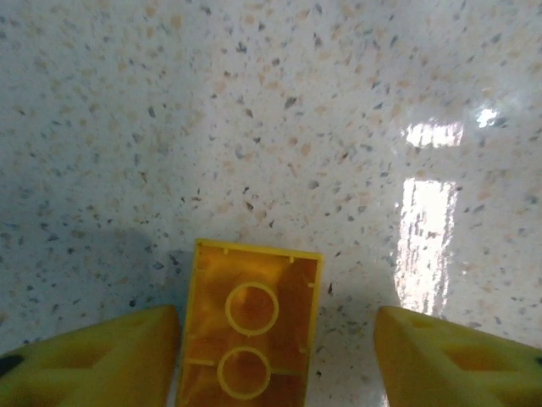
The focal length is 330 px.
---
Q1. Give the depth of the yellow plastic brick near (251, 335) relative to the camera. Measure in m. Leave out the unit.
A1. 0.083

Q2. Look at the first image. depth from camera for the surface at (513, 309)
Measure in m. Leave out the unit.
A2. 0.099

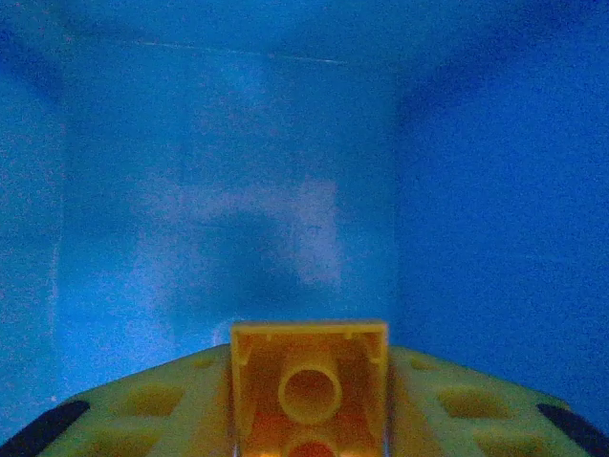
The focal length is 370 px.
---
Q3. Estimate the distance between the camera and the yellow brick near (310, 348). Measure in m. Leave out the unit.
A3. 0.082

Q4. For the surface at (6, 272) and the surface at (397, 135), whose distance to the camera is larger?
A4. surface at (397, 135)

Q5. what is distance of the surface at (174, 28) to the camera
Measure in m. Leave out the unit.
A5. 0.129

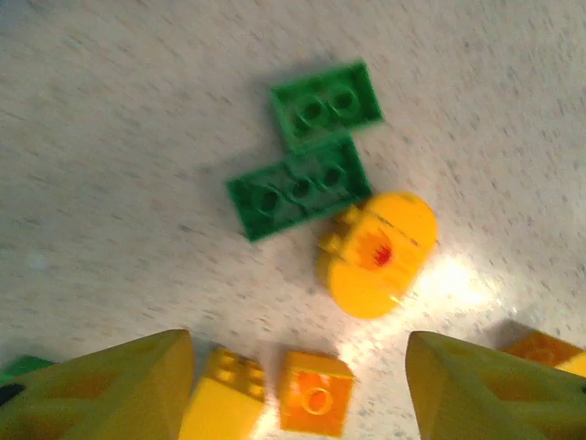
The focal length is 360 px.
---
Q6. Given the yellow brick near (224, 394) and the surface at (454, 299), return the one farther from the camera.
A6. surface at (454, 299)

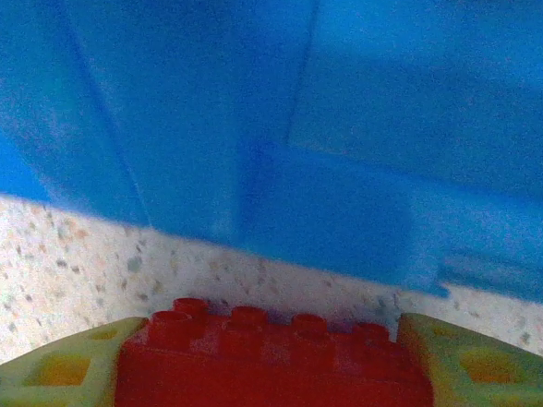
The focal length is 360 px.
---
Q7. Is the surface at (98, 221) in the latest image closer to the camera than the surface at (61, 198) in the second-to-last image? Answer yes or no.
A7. Yes

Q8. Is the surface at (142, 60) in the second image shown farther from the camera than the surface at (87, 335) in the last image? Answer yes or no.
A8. Yes

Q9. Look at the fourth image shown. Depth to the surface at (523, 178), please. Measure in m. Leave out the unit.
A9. 0.101

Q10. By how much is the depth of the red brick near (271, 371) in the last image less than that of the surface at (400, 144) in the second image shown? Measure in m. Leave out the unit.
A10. 0.079

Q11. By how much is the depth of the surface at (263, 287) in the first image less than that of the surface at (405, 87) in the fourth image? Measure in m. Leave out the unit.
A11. 0.021

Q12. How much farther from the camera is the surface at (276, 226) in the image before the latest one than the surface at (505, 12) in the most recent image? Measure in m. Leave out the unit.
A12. 0.067

